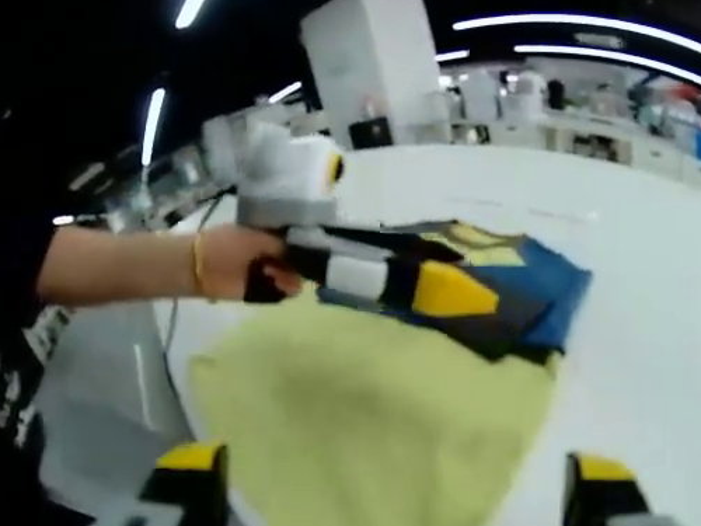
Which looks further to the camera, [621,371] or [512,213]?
[512,213]

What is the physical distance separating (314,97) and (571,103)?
4.425 metres

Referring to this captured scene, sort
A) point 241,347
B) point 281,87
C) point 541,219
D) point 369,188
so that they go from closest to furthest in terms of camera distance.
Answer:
point 241,347
point 541,219
point 369,188
point 281,87

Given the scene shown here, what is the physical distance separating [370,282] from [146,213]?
19.866 ft

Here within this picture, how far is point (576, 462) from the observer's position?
6.3 centimetres

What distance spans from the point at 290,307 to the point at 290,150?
0.241 metres

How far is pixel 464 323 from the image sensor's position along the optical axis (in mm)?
259

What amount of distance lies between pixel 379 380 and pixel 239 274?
145 millimetres

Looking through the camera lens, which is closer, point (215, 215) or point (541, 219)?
point (541, 219)

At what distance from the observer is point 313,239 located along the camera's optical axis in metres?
0.173

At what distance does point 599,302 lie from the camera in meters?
0.229

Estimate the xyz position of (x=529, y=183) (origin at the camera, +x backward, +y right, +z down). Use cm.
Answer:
(-57.4, 39.8, -20.3)

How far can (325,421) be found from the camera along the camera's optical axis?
217mm

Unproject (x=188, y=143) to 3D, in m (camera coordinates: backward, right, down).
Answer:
(-4.929, -3.260, -2.495)

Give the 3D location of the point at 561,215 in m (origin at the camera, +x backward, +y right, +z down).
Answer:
(-0.411, 0.355, -0.100)

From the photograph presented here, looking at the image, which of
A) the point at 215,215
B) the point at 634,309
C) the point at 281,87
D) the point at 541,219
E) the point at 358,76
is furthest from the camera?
the point at 281,87

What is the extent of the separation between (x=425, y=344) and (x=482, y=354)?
0.055 meters

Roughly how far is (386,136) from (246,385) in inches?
112.76

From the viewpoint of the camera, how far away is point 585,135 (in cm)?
331.9

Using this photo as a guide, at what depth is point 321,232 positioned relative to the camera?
18.7 centimetres

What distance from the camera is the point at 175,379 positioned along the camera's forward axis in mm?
325

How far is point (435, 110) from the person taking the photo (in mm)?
2454

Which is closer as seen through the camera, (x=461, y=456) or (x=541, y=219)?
(x=461, y=456)
